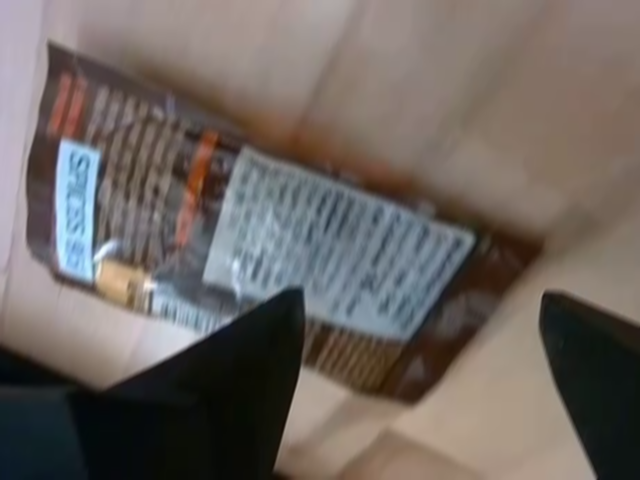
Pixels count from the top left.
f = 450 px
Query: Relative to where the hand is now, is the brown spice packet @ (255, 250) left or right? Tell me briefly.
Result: Going by the photo, left.
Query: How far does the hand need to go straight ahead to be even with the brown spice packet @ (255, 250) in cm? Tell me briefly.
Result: 2.7cm in the pointing direction.
